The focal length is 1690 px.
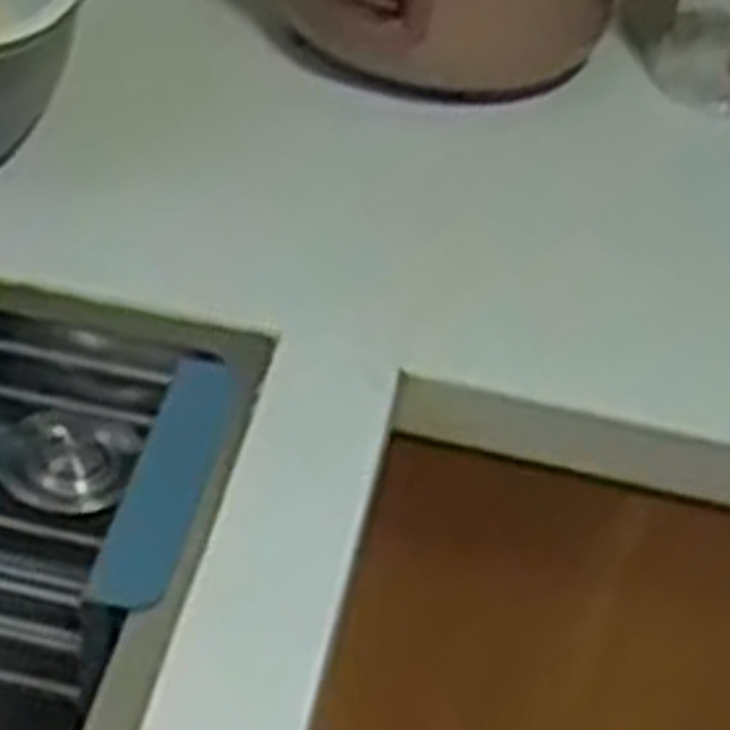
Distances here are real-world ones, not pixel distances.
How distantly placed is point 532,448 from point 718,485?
0.337 ft

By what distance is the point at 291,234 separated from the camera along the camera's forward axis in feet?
4.01

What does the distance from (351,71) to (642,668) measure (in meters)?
0.43

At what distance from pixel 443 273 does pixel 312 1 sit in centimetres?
23.8

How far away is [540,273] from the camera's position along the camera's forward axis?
1.27 m

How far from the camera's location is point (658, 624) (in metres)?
1.04

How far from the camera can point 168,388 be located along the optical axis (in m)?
0.89

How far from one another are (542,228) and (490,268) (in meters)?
0.05

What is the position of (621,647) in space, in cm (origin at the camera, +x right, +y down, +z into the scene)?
(15.8, 17.6, 106.5)

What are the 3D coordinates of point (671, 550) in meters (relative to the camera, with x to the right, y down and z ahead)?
(0.177, 0.108, 0.998)

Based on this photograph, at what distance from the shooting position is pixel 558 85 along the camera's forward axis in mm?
1162

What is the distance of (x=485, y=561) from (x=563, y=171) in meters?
0.30

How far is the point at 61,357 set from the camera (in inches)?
36.95

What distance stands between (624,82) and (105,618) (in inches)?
22.65

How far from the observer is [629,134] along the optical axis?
3.938ft

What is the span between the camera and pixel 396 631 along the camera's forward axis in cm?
112.5

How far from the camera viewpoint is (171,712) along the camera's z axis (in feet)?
4.16

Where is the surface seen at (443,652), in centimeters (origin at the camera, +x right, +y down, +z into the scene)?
(5.1, 19.0, 112.0)
